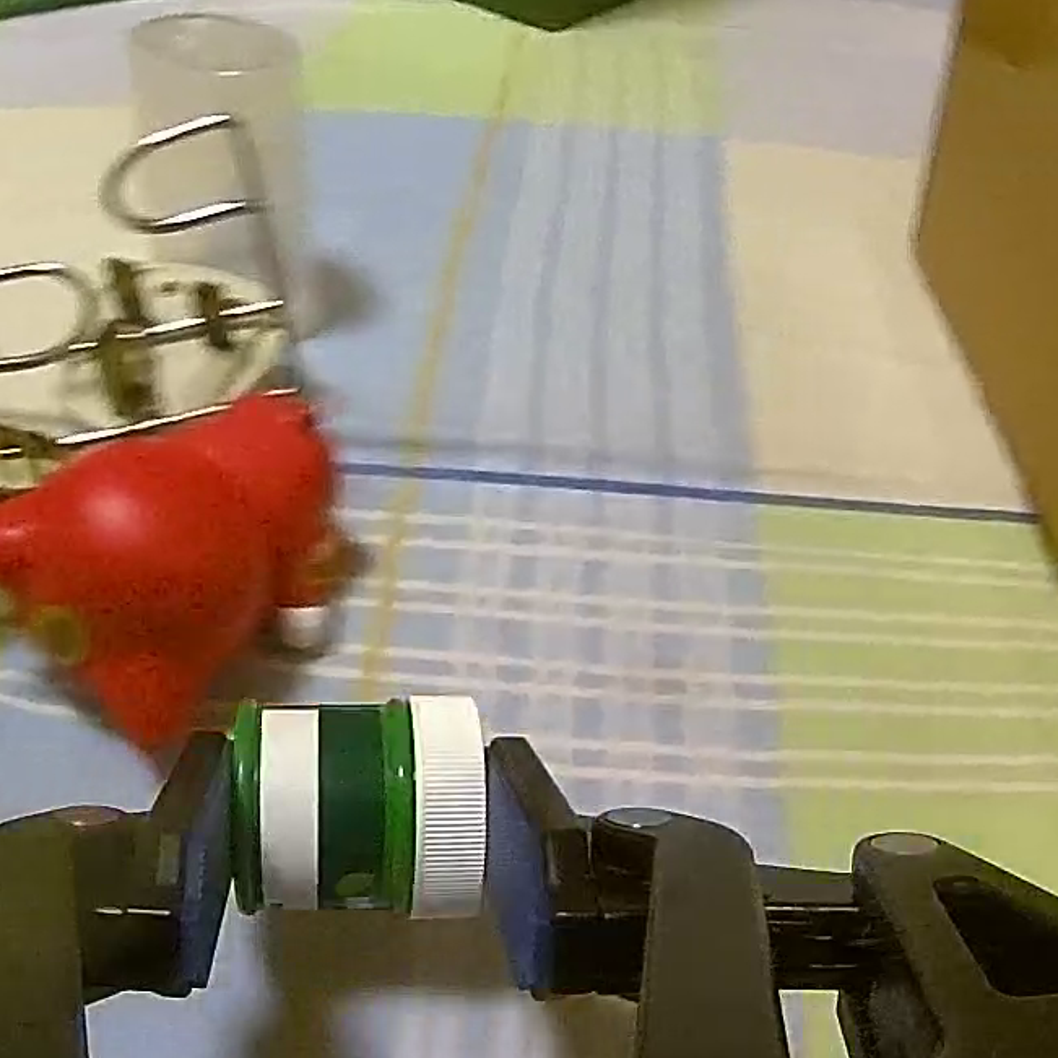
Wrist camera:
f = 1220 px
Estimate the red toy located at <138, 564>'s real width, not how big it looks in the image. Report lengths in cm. My estimate is 4.3 cm.
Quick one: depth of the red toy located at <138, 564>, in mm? Estimated at 197 mm.
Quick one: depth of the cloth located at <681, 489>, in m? Estimated at 0.259 m.
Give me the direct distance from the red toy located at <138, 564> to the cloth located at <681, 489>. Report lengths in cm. Close to 12.4 cm.
